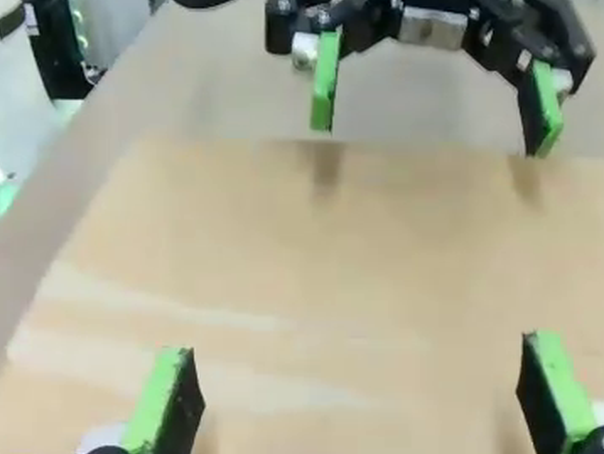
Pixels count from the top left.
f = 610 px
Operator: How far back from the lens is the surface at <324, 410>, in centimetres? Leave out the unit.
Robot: 18.7
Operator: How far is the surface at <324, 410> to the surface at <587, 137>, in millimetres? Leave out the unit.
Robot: 387
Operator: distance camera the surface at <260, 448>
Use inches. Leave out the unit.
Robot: 7.0
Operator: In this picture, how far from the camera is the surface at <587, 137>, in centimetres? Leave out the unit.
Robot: 46.8
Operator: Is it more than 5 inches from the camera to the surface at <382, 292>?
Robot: Yes
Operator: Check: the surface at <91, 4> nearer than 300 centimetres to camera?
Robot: Yes
